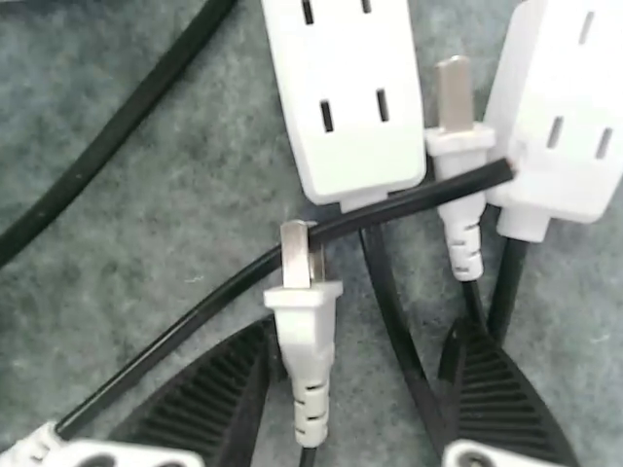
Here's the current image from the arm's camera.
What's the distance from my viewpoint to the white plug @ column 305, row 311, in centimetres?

Roughly 10.6 centimetres.

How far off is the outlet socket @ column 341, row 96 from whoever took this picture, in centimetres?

Roughly 9.3 centimetres.

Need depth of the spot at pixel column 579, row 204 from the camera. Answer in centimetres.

Roughly 10.2 centimetres.

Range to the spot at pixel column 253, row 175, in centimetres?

Roughly 11.5 centimetres.

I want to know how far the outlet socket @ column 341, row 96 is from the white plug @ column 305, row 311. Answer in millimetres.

Roughly 50 millimetres.

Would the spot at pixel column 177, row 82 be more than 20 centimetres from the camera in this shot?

Nope.

